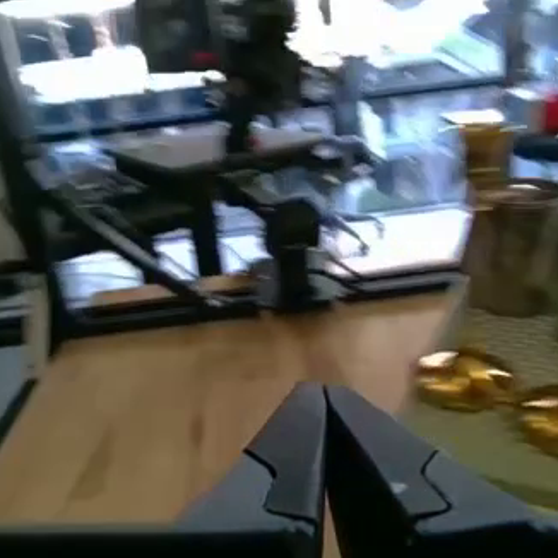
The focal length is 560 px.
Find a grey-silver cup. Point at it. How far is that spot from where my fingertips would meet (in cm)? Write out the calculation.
Where the fingertips would meet: pixel (331, 401), depth ≈ 10.9 cm
Grey-silver cup: pixel (516, 204), depth ≈ 39.9 cm
Forward = object depth - fingertip depth = 39.9 - 10.9 = 29.0 cm
Right of the fingertips ≈ 16.2 cm
Down from the fingertips ≈ -9.2 cm
Straight-line distance = sqrt(forward^2 + right^2 + down^2) = sqrt(29.0^2 + 16.2^2 + (-9.2)^2) = 34.5 cm
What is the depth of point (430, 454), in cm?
7.5
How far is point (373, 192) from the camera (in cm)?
374.0
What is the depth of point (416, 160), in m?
3.65
